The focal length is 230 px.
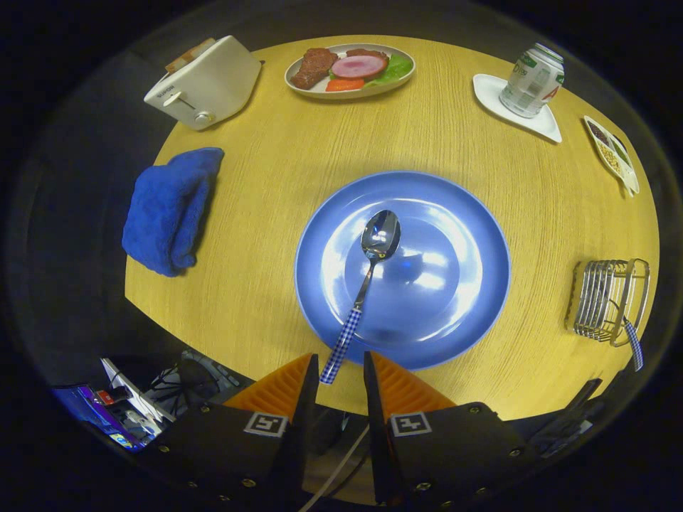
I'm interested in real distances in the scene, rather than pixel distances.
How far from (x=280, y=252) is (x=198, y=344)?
213 millimetres

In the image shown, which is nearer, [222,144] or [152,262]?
[152,262]

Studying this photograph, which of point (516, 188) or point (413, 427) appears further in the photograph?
point (516, 188)

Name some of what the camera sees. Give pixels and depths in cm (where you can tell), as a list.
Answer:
- white coaster (544, 124)
- checked handle (634, 345)
- wire cutlery holder (605, 299)
- small divided dish (611, 153)
- folded blue cloth (171, 210): 22.9 cm
- can (532, 80)

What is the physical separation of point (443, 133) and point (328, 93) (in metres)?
0.160

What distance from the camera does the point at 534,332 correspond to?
18.1 cm

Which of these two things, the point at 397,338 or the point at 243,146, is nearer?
the point at 397,338

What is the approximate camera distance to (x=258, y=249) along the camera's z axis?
0.865ft

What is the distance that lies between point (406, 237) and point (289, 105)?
29.0cm

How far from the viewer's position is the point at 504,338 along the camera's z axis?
0.626 feet

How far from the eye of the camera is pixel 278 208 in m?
0.263

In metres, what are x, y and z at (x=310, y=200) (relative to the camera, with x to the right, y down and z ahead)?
(-0.035, -0.071, 0.254)

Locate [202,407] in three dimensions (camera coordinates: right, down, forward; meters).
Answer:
(-0.058, 0.070, 0.062)

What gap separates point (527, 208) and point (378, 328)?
228 mm

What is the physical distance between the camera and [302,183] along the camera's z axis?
25.9 centimetres

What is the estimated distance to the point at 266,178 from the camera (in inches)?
10.72

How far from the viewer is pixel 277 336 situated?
0.248 metres

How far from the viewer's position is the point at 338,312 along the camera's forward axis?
22.6cm
